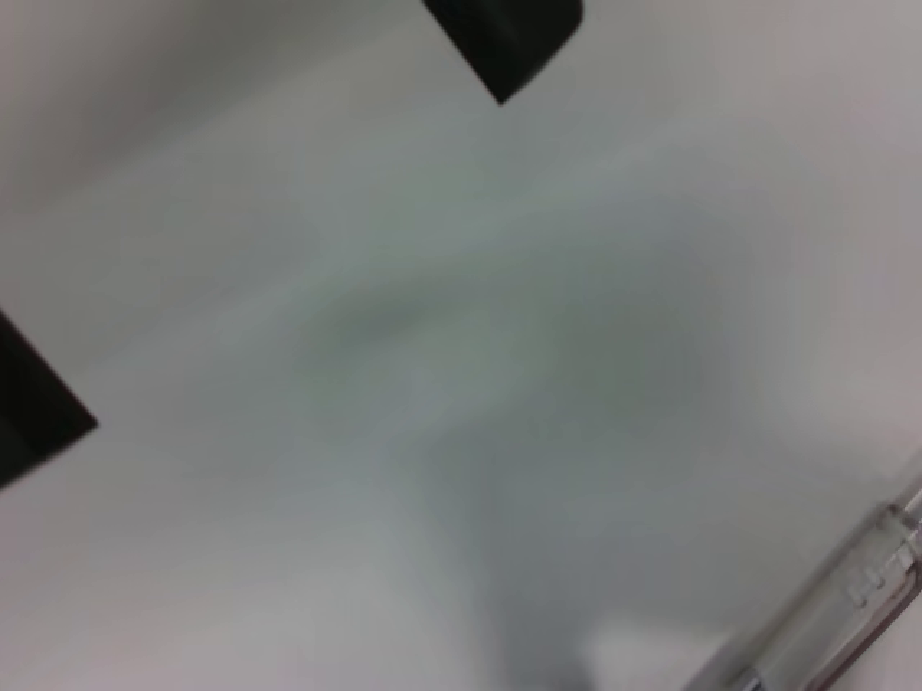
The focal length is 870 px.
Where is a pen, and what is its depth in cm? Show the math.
Location: (843, 598)
Edges: (809, 580), (870, 643)
Size in the image = sqrt((870 - 809)^2 + (643 - 580)^2) = 88 px
Physical size ≈ 1.8 cm
Distance from the camera = focal length * physical size / size in the image = 870 * 1.8 / 88 = 17.8 cm
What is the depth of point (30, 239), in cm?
19.2
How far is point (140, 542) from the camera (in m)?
0.193
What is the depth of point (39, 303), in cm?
19.2
